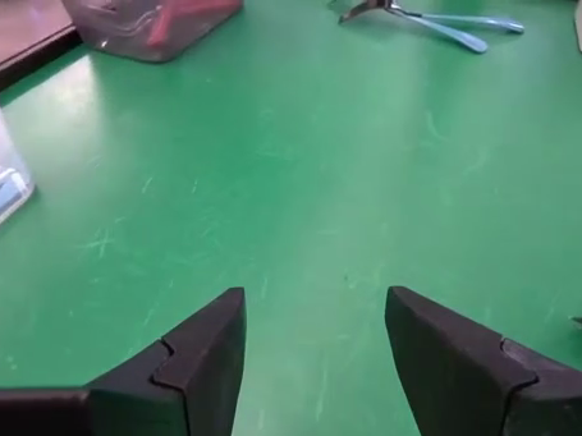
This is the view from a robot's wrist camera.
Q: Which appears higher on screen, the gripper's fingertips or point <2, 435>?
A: the gripper's fingertips
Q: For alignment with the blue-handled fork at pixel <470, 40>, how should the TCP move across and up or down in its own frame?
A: right: 0.187 m; up: 0.099 m
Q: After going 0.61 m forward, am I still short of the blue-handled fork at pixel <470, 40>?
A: no
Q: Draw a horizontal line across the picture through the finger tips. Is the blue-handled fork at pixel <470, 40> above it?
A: yes
